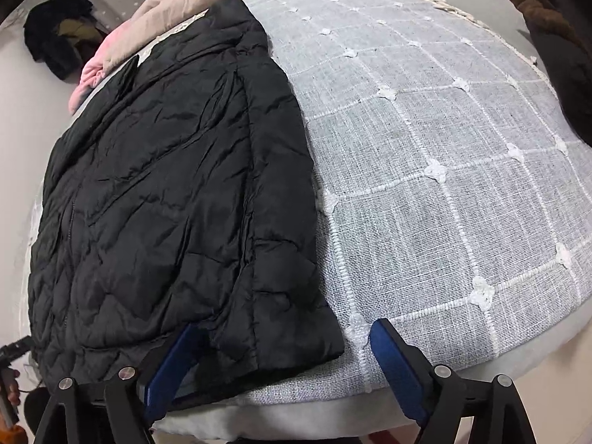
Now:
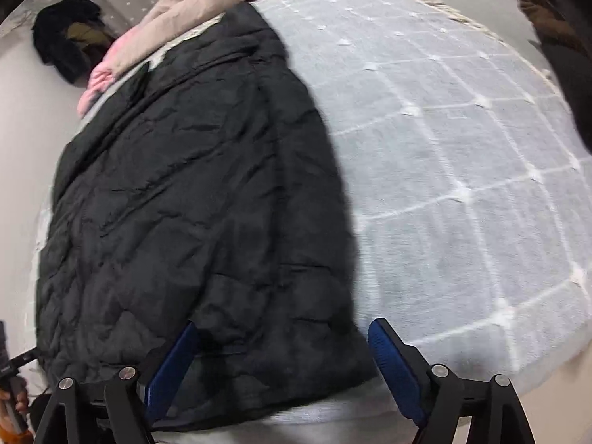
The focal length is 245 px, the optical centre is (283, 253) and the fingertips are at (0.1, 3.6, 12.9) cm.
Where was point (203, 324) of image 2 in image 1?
[177, 303]
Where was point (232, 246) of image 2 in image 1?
[203, 225]
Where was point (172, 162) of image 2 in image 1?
[154, 150]
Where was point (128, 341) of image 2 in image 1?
[110, 324]
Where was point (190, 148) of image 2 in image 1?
[171, 137]
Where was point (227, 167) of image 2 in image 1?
[202, 152]
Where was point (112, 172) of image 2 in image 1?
[100, 163]
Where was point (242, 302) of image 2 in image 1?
[211, 278]
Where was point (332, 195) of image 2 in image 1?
[301, 174]
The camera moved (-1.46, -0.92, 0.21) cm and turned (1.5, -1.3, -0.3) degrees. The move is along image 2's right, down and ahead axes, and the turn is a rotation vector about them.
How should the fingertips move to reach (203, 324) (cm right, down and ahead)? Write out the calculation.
In image 1: (177, 303)
Lens distortion: too large to triangulate
Depth by eye ≈ 13.5 cm
Right of the camera ≈ -4.7 cm
Down from the camera ≈ 4.2 cm
From the fingertips = (right, down, depth) - fingertips = (-4.7, 4.2, 13.5) - (0.1, 3.6, 12.9) = (-4.8, 0.6, 0.6) cm
Would the fingertips close on that exact spot? maybe
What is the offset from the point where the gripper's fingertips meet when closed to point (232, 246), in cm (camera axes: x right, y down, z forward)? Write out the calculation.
In image 1: (203, 225)
Lens distortion: small
With the camera's turn undone = (203, 225) rotated by (-1.5, 1.3, 0.3) degrees = (209, 231)
Shift in x = 209 - 232 = -23 px
Pixels from centre = 209 - 283 = -74 px
Depth = (focal length × move right - pixels from centre × move ahead) / shift = (245 × (-1.46) - (-74) × 0.21) / (-23) = (-357.7 - (-15.54)) / (-23) = -342.16 / (-23) = 14.9 cm
Right of the camera = (x - centre x) × depth / focal length = (232 - 283) × 14.9 / 245 = -3.1 cm
Down from the camera = (y - centre y) × depth / focal length = (246 - 253) × 14.9 / 245 = -0.4 cm
From the fingertips = (right, down, depth) - fingertips = (-3.1, -0.4, 14.9) - (0.1, 3.6, 12.9) = (-3.2, -4.0, 2.0) cm
Would the fingertips close on that exact spot? no
